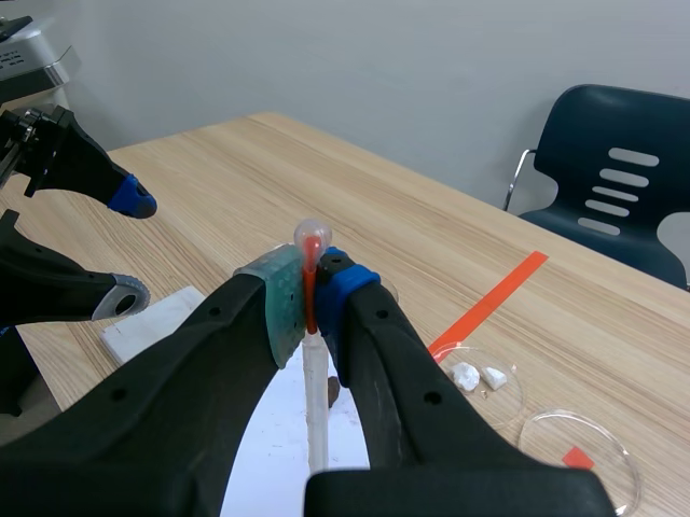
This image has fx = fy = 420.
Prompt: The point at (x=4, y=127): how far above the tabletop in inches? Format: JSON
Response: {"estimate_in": 9.0}

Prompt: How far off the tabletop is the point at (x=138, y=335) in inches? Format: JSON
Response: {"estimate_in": 0.7}

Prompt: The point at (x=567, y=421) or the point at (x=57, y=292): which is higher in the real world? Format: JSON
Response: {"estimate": "point at (x=57, y=292)"}

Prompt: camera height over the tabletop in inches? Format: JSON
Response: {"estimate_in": 13.0}

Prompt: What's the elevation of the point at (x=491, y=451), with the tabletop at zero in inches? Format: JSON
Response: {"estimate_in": 10.8}

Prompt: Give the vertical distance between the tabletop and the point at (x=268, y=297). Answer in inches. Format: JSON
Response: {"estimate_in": 10.2}

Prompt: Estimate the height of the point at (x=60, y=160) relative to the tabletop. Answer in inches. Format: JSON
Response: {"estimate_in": 8.0}

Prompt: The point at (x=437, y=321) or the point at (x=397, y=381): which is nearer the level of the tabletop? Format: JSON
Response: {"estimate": "point at (x=437, y=321)"}

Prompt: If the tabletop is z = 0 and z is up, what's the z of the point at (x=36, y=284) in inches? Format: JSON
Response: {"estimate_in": 7.6}

